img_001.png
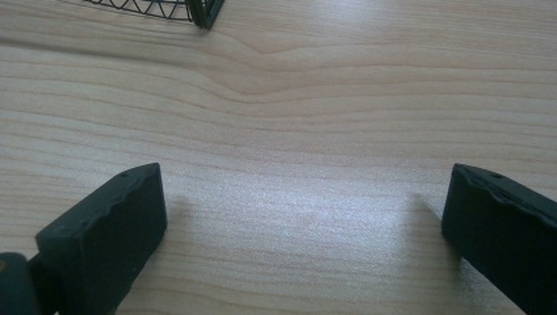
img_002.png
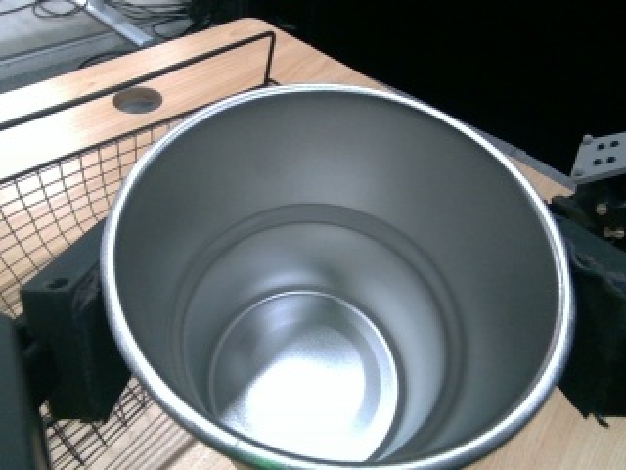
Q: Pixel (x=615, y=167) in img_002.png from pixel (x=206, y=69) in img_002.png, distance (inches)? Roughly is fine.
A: about 16 in
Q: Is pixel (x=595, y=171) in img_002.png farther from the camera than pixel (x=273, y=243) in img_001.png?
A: yes
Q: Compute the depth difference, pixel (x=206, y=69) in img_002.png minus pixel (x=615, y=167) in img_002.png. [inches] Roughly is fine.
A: about 9 in
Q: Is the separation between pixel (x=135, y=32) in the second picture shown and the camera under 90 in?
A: yes
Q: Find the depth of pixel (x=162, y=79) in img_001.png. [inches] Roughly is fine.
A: about 5 in
